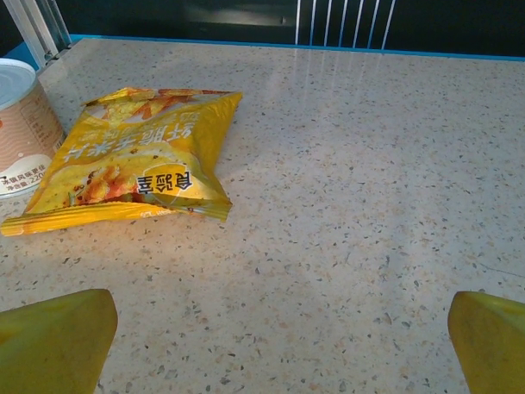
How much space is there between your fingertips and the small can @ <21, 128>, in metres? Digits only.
0.212
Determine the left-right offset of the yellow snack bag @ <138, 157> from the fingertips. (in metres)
0.085 to the left
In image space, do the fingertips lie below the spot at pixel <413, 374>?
no
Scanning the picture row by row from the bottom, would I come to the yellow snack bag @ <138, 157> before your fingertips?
no
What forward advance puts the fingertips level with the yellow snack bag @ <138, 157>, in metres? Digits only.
0.116
